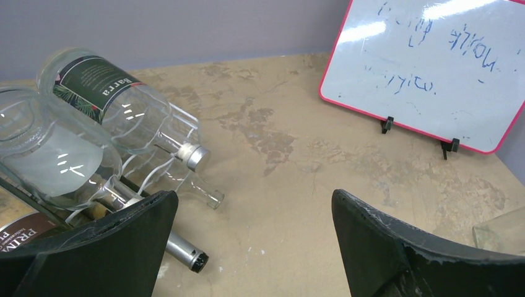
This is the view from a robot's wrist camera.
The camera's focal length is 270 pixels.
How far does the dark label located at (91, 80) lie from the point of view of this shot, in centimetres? 32.2 cm.
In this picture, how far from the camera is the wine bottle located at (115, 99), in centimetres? 31.8 cm.
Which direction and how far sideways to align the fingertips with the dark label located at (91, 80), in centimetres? 20.5 cm left.
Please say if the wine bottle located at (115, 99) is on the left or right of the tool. Left.
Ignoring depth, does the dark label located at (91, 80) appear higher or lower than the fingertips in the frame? Higher.
